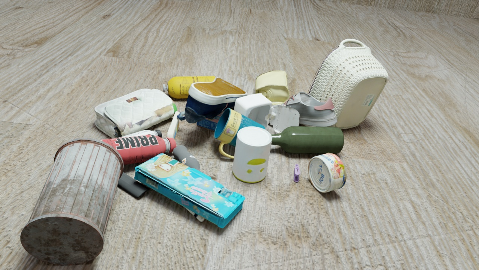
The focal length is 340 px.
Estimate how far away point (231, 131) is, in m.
0.825
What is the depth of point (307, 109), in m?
0.941
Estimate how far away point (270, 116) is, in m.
0.901
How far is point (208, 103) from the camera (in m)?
0.888
